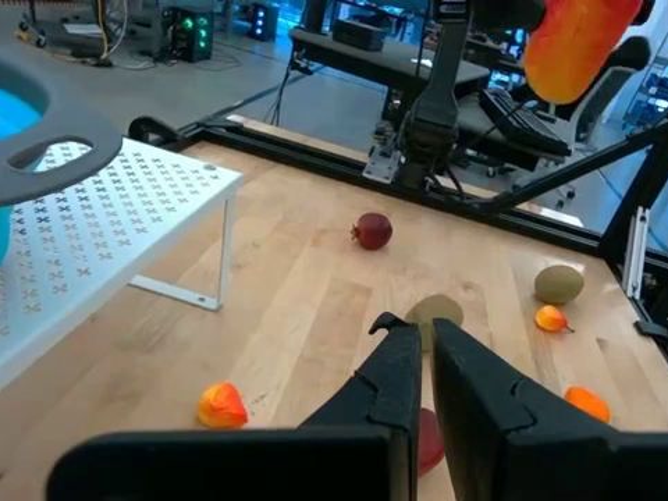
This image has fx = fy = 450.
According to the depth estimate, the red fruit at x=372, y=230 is 581 millimeters from the camera.
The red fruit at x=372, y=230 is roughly 49 millimeters across.
